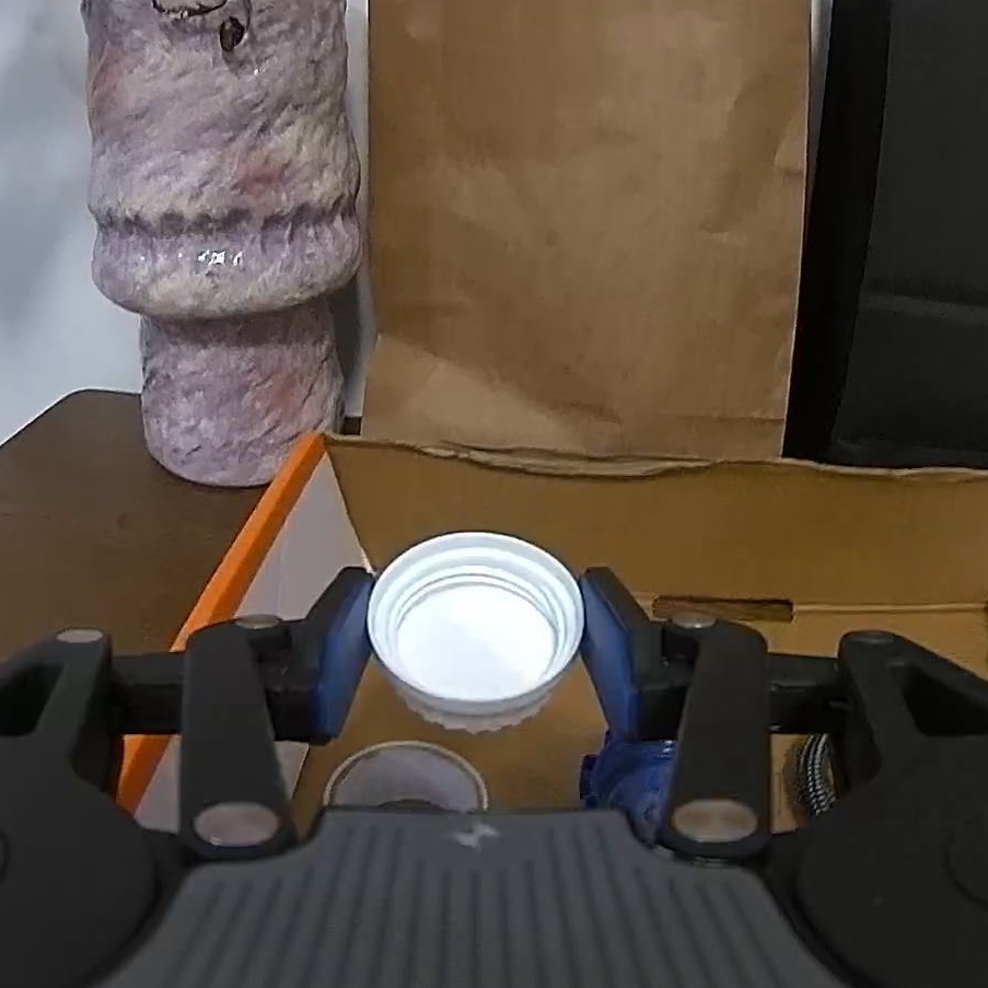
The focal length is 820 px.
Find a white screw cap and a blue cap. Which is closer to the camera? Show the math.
White screw cap: pixel (476, 640), depth ~ 12.8 cm
Blue cap: pixel (622, 777), depth ~ 21.4 cm
Compare the depths: 12.8 < 21.4
Answer: white screw cap
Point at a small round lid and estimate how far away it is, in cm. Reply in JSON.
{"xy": [403, 777], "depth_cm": 21.1}
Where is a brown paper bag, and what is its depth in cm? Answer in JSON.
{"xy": [583, 181], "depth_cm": 34.5}
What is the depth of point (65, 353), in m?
0.520
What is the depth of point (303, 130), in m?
0.332
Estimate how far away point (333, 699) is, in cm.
10.3
